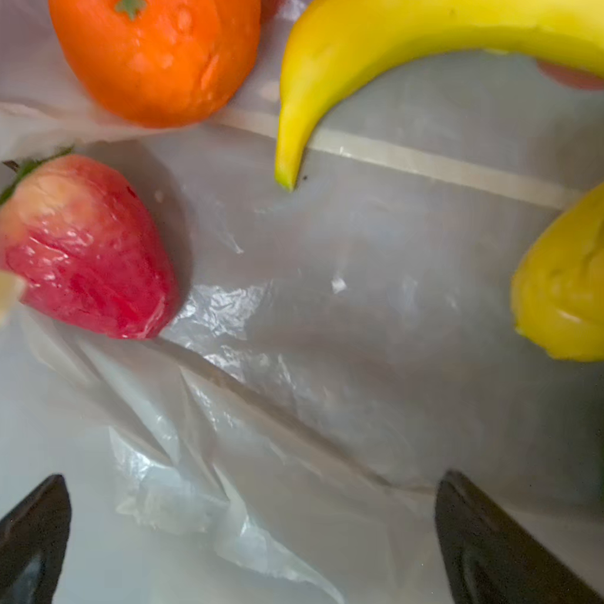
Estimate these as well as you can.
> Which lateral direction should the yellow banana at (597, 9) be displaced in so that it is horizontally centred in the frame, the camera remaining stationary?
Left.
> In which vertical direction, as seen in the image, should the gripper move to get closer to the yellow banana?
Up.
